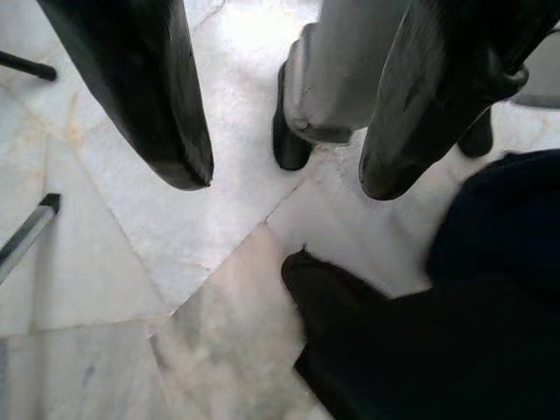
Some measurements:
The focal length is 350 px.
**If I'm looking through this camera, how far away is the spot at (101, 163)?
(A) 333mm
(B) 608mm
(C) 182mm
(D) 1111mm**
(B) 608mm

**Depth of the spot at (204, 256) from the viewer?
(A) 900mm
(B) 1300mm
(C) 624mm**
(C) 624mm

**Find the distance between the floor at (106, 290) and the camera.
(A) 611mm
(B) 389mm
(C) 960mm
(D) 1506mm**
(A) 611mm

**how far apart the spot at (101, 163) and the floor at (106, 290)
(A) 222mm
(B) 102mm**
(A) 222mm

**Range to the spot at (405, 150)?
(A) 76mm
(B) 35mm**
(A) 76mm

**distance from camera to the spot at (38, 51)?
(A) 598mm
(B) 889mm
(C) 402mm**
(A) 598mm

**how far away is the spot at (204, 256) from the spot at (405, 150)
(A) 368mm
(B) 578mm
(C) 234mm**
(B) 578mm

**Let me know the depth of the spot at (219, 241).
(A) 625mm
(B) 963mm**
(A) 625mm

